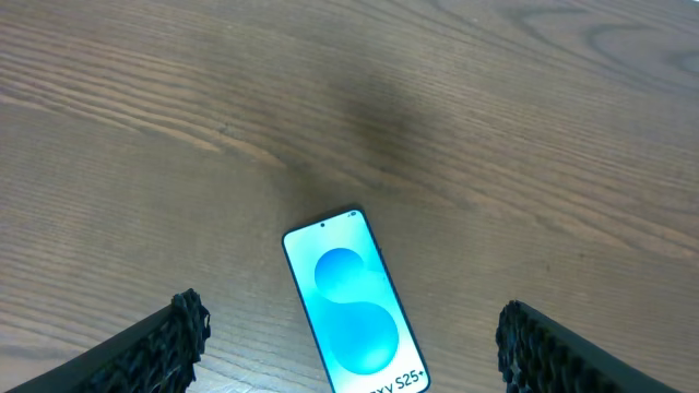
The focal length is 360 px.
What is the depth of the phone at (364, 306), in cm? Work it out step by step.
Real size ≈ 7.3 cm
Edge pixels: (311, 328), (395, 294)
Apparent size = √((395 − 311)² + (328 − 294)²) = 91 px
Distance = focal length × real size / apparent size = 360 × 7.3 / 91 = 28.9 cm
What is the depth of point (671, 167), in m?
0.37
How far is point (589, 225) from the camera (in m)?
0.34
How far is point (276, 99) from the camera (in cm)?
34.2
